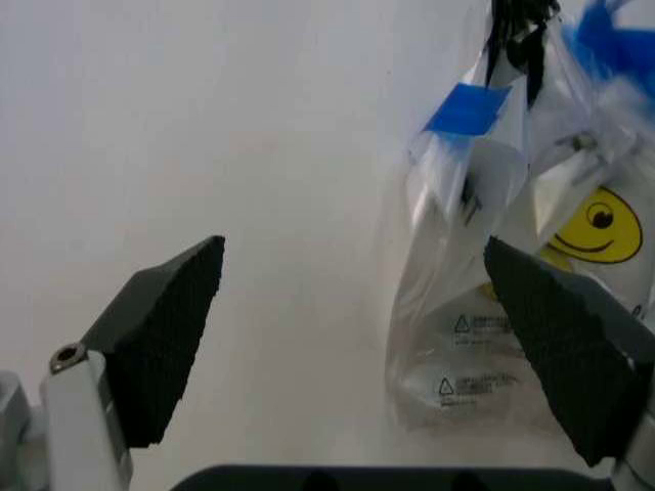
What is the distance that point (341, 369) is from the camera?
0.458m

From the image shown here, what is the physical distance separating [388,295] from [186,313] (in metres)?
0.372

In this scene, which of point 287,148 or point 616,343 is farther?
point 287,148

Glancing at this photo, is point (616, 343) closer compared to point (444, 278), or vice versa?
point (616, 343)

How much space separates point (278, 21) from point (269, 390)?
0.348 metres

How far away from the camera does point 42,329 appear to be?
1.335 ft

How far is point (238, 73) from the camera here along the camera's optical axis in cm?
37.7

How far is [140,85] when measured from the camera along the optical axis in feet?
1.210

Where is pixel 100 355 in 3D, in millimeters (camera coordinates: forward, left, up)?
(71, 48, -17)

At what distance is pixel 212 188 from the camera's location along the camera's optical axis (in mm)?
397

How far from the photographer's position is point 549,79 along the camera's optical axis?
1.230ft

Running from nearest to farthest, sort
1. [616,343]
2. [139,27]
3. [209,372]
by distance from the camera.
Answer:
1. [616,343]
2. [139,27]
3. [209,372]

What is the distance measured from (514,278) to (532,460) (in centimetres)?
54.3

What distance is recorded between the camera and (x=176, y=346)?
0.091 m

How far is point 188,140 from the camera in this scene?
1.262 ft

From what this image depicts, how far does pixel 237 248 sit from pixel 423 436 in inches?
13.41

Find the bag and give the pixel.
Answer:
[450,276]

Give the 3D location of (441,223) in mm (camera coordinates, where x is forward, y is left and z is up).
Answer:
(361, -129, 20)
